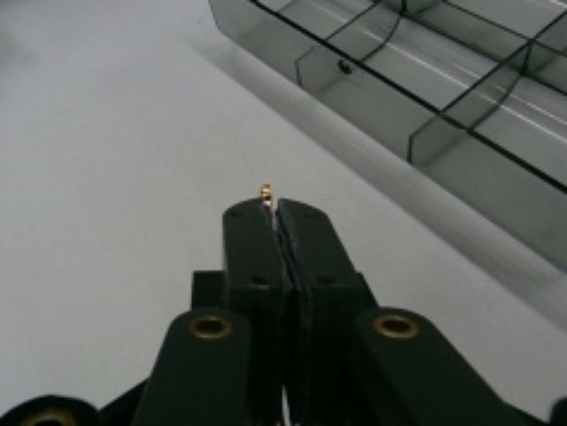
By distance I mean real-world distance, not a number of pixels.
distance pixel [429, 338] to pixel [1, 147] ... 24.4 cm
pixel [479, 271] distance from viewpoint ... 17.7 cm
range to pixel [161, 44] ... 27.0 cm
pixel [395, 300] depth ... 17.6 cm
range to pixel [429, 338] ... 6.9 cm
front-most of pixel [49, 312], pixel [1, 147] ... pixel [49, 312]
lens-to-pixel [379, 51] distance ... 23.5 cm
